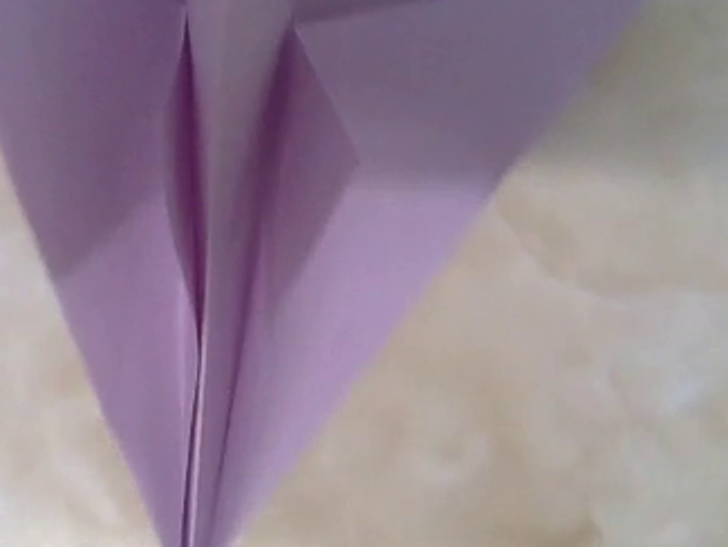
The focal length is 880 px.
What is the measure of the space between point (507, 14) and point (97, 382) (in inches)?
3.43

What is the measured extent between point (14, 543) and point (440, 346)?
0.280ft

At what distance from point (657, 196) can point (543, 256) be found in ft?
0.068

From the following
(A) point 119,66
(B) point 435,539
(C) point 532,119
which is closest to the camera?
(A) point 119,66

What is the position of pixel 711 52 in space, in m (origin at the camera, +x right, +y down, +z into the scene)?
(0.054, -0.035, 0.148)

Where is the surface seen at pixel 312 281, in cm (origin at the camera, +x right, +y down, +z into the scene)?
(-0.8, 0.1, 13.5)

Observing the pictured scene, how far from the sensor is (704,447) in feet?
0.534

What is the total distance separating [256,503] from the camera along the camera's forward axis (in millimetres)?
157

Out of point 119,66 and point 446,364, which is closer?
point 119,66

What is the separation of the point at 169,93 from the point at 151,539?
0.082 meters

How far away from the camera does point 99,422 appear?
151 millimetres

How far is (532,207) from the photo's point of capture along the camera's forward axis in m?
0.150

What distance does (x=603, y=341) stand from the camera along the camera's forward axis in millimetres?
157

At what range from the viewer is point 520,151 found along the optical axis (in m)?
0.144

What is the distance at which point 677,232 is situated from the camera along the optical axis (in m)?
0.154

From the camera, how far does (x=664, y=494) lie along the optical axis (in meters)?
0.164

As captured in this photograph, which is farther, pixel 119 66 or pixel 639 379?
pixel 639 379
